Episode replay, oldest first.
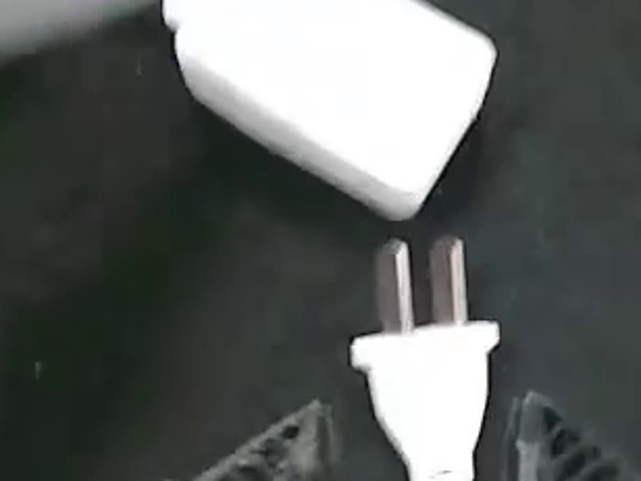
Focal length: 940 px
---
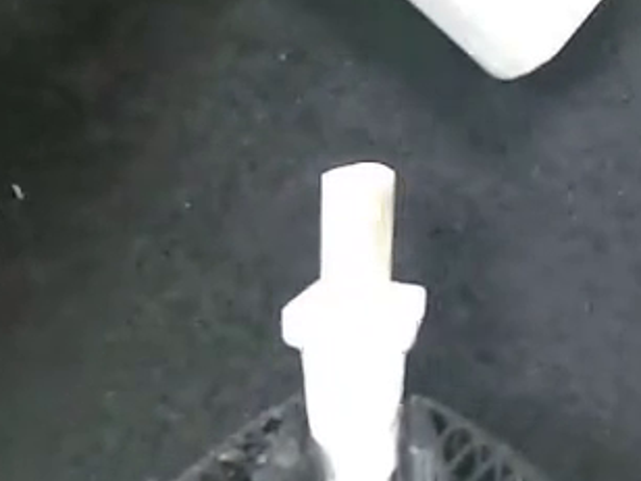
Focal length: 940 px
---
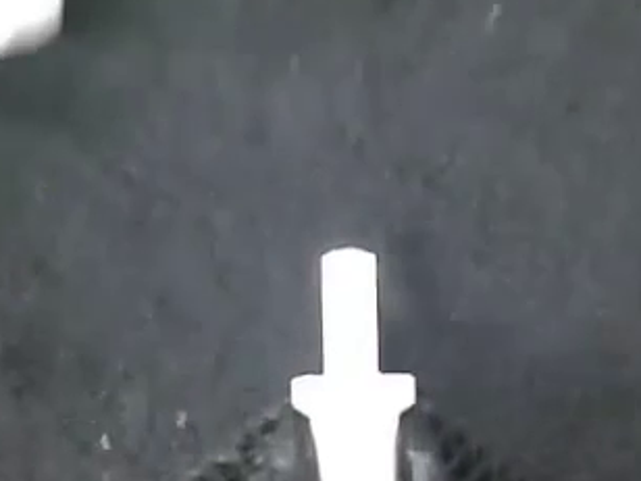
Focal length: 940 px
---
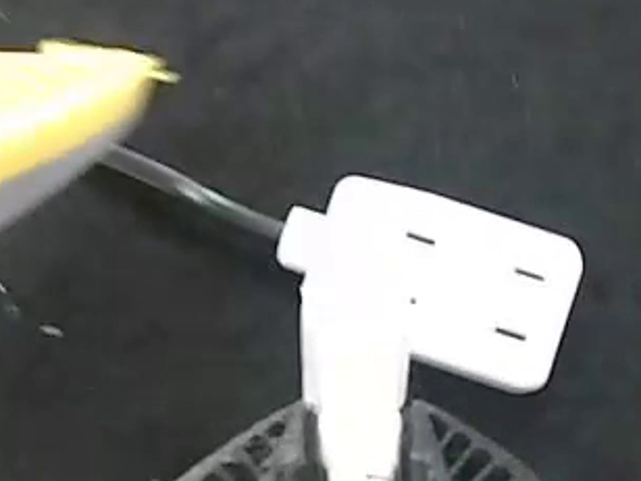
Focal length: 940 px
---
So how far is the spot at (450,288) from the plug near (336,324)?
~4.8 cm

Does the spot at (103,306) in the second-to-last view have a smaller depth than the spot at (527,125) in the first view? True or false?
True

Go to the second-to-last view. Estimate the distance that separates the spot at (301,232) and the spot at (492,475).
~4.0 cm

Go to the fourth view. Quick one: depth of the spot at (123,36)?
~20.7 cm

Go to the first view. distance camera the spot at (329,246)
~16.9 cm

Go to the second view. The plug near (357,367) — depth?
~11.1 cm

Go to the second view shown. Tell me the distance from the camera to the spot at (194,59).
~13.5 cm

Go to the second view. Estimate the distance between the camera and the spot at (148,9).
~13.5 cm

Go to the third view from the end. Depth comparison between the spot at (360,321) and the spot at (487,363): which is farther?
The spot at (487,363)

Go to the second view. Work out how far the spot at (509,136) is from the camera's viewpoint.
~13.4 cm

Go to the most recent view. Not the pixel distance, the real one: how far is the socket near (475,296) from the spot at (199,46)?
~8.2 cm

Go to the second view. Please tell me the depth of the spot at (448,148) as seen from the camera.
~13.4 cm

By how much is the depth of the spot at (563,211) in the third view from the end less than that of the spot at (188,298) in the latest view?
6.4 cm

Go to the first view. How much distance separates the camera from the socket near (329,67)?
~15.5 cm

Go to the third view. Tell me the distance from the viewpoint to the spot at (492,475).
~10.9 cm

